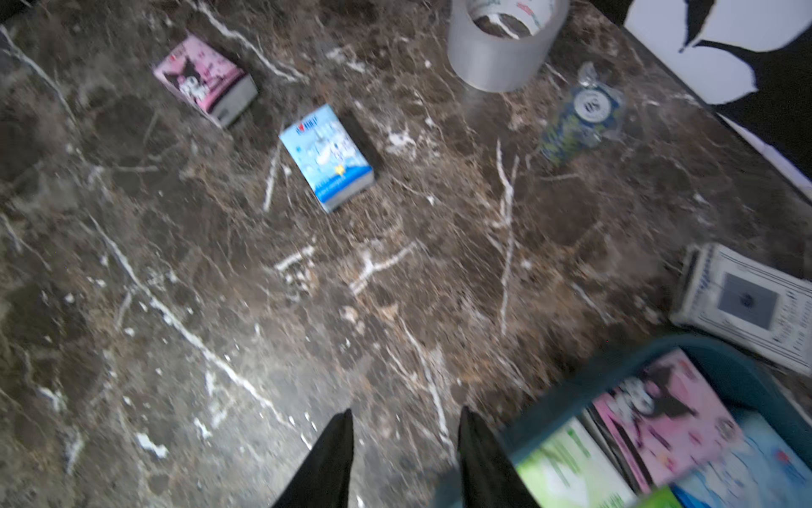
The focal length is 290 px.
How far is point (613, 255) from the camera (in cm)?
25.1
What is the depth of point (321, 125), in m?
0.25
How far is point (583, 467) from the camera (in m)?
0.17
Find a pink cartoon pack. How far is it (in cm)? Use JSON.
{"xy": [201, 76], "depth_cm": 26.4}
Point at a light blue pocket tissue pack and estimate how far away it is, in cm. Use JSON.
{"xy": [334, 166], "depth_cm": 24.6}
